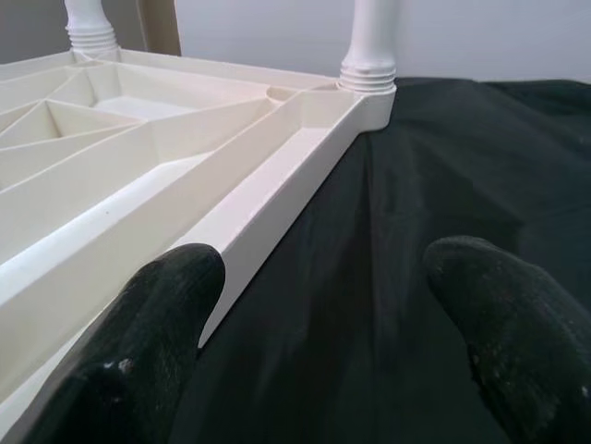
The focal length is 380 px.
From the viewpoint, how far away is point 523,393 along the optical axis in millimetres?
63

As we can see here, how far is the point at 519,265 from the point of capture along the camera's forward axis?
0.243ft

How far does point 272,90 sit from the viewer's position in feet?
1.15

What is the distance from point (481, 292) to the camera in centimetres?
7.6

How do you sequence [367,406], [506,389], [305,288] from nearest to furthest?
[506,389] → [367,406] → [305,288]

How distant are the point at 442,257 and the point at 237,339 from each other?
0.325ft

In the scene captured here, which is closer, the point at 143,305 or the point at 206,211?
the point at 143,305

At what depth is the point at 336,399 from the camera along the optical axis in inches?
5.37

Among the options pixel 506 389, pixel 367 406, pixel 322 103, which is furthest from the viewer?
pixel 322 103

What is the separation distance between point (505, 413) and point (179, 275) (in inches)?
2.61

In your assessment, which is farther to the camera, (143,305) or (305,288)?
(305,288)

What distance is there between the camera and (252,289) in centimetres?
18.1

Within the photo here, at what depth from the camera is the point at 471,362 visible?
0.462 ft

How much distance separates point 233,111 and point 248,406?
233 mm

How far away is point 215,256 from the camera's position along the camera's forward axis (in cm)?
9.7

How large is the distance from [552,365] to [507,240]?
17.3 cm

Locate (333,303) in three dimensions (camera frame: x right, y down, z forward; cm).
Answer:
(1.8, 4.0, 17.5)

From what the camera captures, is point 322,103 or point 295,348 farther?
point 322,103

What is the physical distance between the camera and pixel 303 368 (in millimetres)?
147

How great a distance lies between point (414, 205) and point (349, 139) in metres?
0.09

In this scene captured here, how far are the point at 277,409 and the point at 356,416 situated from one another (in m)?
0.03

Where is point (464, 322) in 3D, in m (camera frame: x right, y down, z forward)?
(0.036, 0.022, 0.080)

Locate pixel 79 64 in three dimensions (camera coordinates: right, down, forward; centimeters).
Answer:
(-22.3, -15.9, 38.7)
